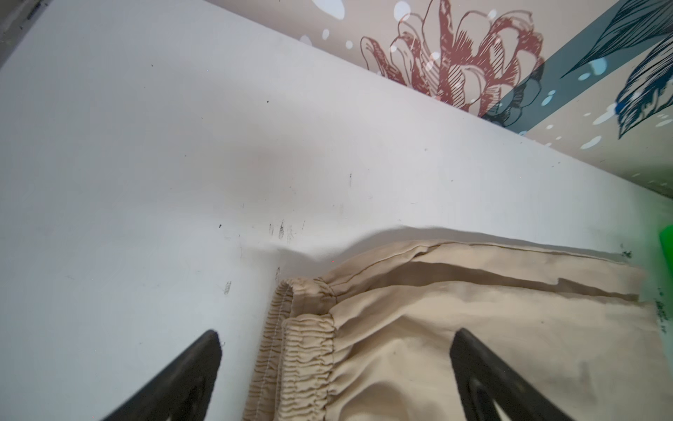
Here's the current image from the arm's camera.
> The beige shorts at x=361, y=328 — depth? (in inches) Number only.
6.9
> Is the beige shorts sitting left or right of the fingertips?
right
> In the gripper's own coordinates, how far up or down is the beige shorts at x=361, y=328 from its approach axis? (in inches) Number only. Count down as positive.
2.6
